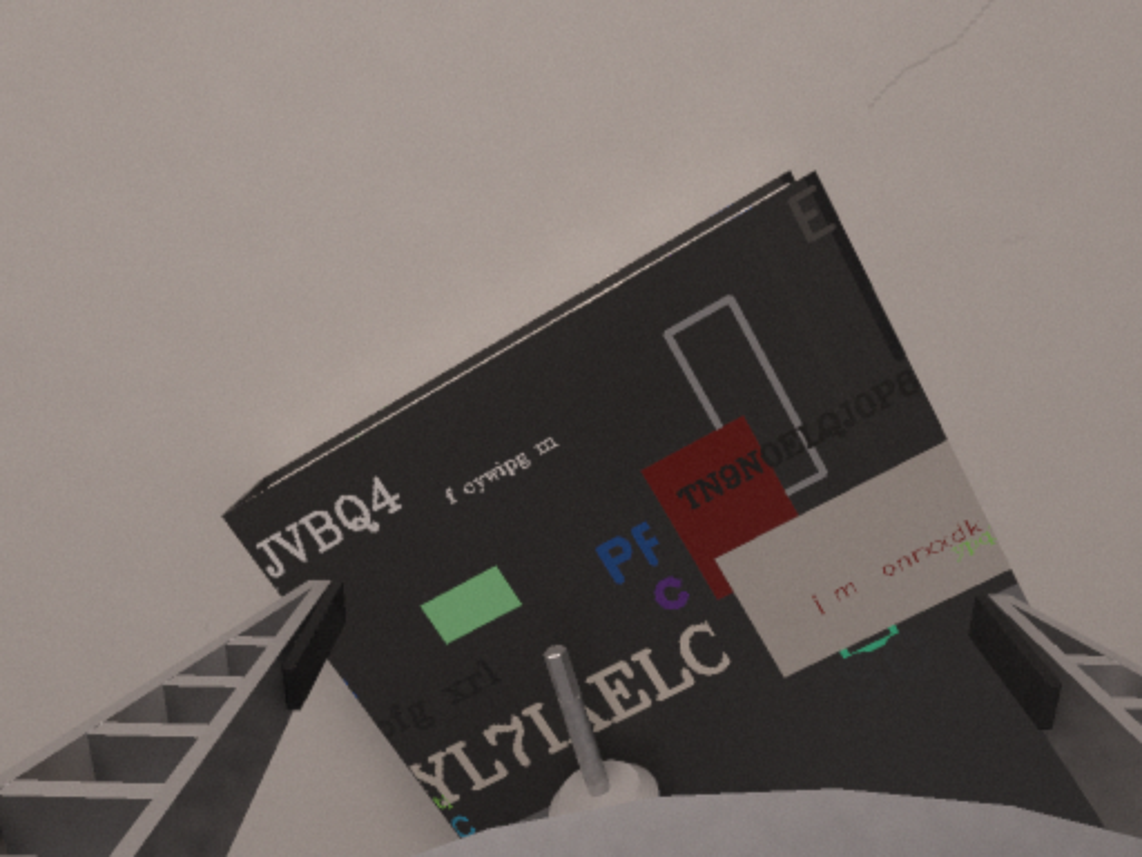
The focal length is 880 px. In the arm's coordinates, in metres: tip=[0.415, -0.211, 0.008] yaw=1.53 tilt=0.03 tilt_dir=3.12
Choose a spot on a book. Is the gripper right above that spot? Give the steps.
Book: at (672, 543)
Spot straight below the gripper: (642, 514)
Gap right in the picture ≈ 0.006 m
Gap up in the picture ≈ -0.007 m
Picture right, in the arm's axes = (cos(yaw), sin(yaw)) = (cos(1.53), sin(1.53)) = (0.041, 0.999)
Picture up, in the arm's axes = (-sin(yaw), cos(yaw)) = (-0.999, 0.041)
Move = gap right · picture right + gap up · picture up = 0.006 · (0.041, 0.999) + (-0.007) · (-0.999, 0.041) = (0.007, 0.006) m
Goal = tip + move = (0.415, -0.211) + (0.007, 0.006) = (0.422, -0.205) m
Length of the move = √(0.007² + 0.006²) = 0.009 m
Lined up (within 0.02 m)? 0.009 < 0.02, so yes
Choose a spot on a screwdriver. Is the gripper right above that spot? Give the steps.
Screwdriver: at (596, 777)
Spot straight below the gripper: (642, 514)
Gap right in the picture ≈ -0.008 m
Gap up in the picture ≈ -0.048 m
Picture right, in the arm's axes = (cos(yaw), sin(yaw)) = (cos(1.53), sin(1.53)) = (0.041, 0.999)
Picture up, in the arm's axes = (-sin(yaw), cos(yaw)) = (-0.999, 0.041)
Move = gap right · picture right + gap up · picture up = -0.008 · (0.041, 0.999) + (-0.048) · (-0.999, 0.041) = (0.048, -0.010) m
Goal = tip + move = (0.415, -0.211) + (0.048, -0.010) = (0.463, -0.221) m
Length of the move = √(0.048² + (-0.010)²) = 0.049 m
Lined up (within 0.02 m)? 0.049 ≥ 0.02, so no
